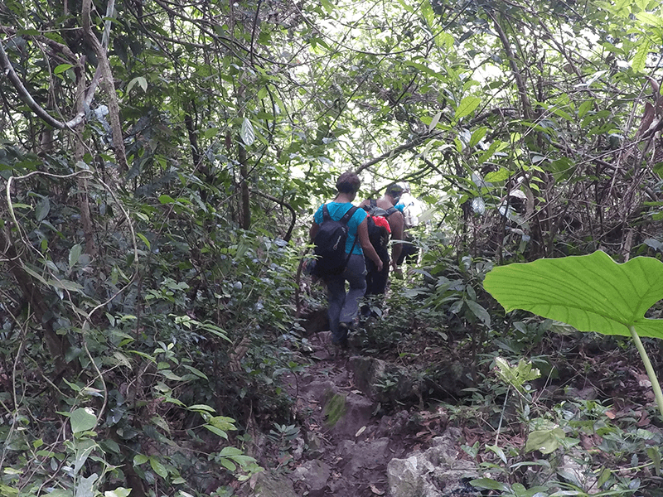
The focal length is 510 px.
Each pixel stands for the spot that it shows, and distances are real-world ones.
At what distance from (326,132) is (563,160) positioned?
1.71 m

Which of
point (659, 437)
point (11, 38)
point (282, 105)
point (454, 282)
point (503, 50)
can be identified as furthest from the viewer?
point (503, 50)

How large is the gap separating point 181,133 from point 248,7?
962 mm

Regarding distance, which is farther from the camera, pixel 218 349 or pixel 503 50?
pixel 503 50

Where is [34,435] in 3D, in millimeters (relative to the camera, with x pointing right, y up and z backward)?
(-1207, -759, -2078)

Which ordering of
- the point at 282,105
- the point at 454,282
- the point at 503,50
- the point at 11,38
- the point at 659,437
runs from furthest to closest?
the point at 503,50
the point at 282,105
the point at 454,282
the point at 11,38
the point at 659,437

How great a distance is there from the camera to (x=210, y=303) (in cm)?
322

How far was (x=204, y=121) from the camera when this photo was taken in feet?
11.5

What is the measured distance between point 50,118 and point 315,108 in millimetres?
3027

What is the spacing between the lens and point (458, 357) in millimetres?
3492

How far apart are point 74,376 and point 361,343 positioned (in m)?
2.91

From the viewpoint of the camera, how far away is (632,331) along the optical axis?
110cm

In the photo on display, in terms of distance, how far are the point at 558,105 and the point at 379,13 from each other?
315 cm

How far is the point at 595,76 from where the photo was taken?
253 centimetres

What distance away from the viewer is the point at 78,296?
2.19 meters

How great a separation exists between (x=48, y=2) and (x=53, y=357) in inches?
80.0

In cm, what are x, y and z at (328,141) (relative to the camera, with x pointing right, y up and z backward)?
(-2, 75, -355)

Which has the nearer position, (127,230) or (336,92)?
(127,230)

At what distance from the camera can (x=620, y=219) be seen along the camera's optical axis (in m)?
3.24

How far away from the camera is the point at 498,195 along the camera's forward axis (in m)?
3.32

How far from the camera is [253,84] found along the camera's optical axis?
309 centimetres

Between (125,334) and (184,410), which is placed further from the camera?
(184,410)

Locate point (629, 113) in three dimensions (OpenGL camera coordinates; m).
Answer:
(2.02, 0.92, -3.46)
